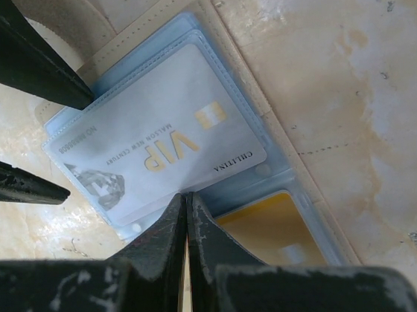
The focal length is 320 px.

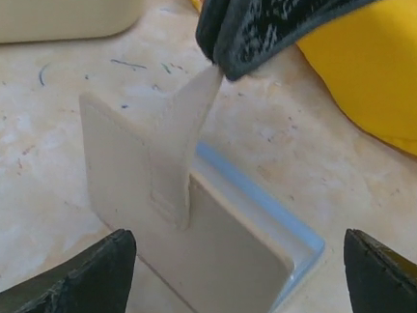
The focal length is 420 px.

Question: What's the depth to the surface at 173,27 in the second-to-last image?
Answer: 4.8in

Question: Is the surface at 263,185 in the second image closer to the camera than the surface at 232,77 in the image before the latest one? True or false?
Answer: false

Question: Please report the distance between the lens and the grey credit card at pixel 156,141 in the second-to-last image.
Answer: 5.4in

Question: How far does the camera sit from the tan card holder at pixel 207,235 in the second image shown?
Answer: 6.0in

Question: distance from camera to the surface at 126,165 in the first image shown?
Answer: 5.7in

